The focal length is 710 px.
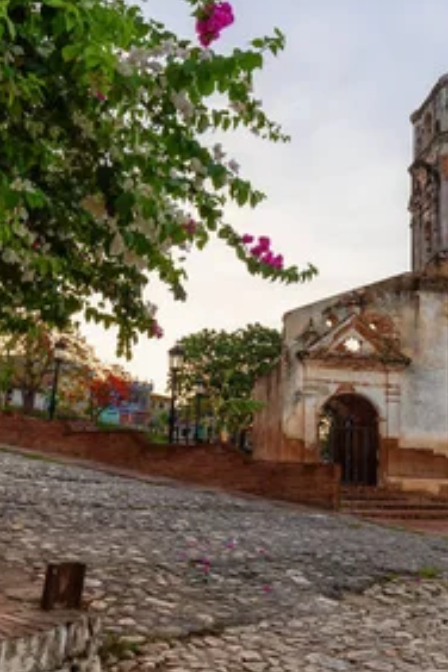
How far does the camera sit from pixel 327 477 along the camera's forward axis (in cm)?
1508

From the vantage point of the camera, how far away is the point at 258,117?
340 centimetres

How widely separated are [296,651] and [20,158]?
10.1 ft

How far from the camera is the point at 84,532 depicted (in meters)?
7.20

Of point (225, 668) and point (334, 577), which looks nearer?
point (225, 668)

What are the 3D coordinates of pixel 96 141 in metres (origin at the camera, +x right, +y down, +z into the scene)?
(-0.50, -0.77, 2.86)

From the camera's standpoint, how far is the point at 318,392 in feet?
68.3

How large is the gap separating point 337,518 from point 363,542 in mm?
3861

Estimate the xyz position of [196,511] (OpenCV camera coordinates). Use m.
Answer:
(-0.42, 2.75, 10.95)

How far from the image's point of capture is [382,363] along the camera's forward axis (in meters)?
21.4

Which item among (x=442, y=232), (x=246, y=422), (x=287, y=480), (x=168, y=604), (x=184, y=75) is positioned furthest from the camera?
(x=246, y=422)

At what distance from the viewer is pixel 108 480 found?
14.7 m

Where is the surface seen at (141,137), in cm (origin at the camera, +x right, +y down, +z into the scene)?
(-33, -80, 290)

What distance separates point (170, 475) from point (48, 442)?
4.77 m

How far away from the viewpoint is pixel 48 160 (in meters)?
2.67

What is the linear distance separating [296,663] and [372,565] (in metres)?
3.81

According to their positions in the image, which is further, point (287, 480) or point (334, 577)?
point (287, 480)

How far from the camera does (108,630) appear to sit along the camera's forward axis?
400cm

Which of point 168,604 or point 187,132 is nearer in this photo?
point 187,132

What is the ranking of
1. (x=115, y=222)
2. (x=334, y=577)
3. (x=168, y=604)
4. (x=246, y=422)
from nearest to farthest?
(x=115, y=222) < (x=168, y=604) < (x=334, y=577) < (x=246, y=422)

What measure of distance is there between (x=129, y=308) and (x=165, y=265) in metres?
0.60

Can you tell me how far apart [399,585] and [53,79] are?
5500mm

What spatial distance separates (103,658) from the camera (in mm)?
3583
